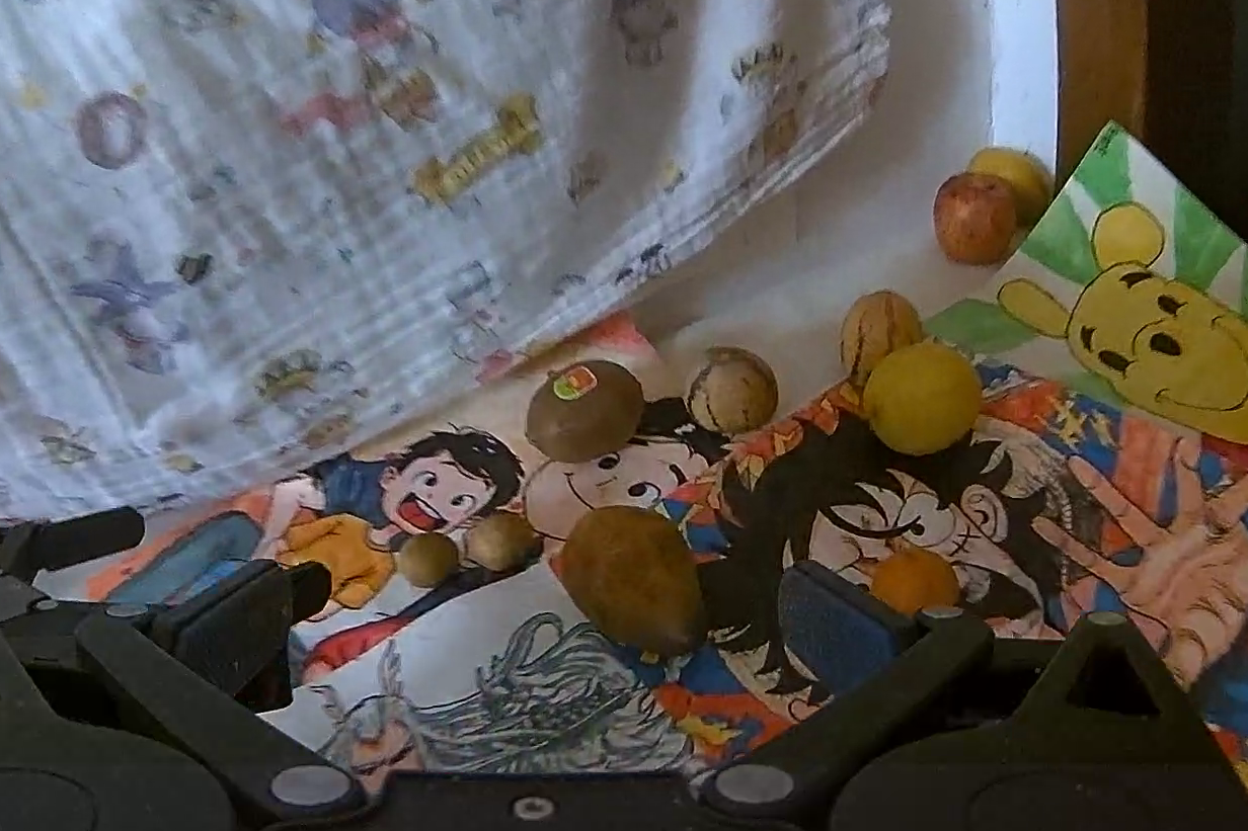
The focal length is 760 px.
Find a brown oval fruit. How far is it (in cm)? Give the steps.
Location: (633, 579)
Edges: (582, 613), (691, 552)
Size in pixels = √((691 − 582)² + (613 − 552)²) = 125 px
Actual size ≈ 5.1 cm
Distance = focal length × actual size ÷ size in pixels = 760 × 5.1 ÷ 125 = 31.0 cm
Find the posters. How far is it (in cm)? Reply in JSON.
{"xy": [1135, 498], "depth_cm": 26.7}
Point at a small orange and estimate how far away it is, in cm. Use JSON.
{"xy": [915, 581], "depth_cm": 26.7}
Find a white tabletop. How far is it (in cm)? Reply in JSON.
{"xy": [760, 285], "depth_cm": 49.4}
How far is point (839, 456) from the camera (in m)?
0.36
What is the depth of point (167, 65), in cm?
28.1
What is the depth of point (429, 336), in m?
0.40
